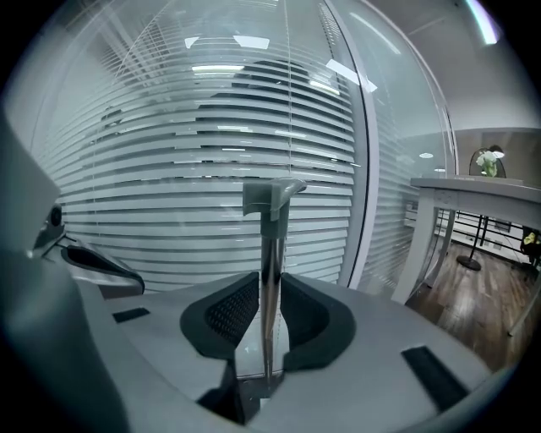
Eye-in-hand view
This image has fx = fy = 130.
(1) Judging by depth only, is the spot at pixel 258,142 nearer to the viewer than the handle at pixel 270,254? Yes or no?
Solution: No.
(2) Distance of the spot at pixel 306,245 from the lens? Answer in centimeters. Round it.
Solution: About 23 centimeters.
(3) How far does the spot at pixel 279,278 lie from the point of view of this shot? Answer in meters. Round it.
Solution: Approximately 0.09 meters.
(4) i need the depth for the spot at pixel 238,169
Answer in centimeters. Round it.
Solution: Estimated at 18 centimeters.
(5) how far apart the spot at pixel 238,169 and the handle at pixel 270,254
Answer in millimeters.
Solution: About 142 millimeters.
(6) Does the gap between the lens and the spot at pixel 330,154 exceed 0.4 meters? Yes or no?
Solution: No.
